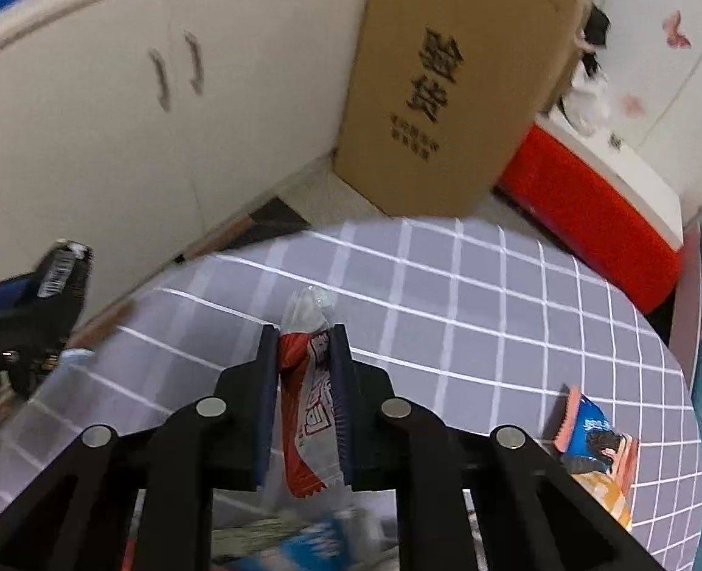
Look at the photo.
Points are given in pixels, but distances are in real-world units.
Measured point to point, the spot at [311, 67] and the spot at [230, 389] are eighty-six centimetres apart.
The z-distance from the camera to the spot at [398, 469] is seven centimetres.
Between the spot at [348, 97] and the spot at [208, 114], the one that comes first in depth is the spot at [208, 114].
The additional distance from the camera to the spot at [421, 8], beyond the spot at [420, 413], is fifty-five centimetres.
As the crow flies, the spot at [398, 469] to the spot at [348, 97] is one hundred nine centimetres.
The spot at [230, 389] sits nine centimetres from the camera.
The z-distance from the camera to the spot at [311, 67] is seventy-seven centimetres.
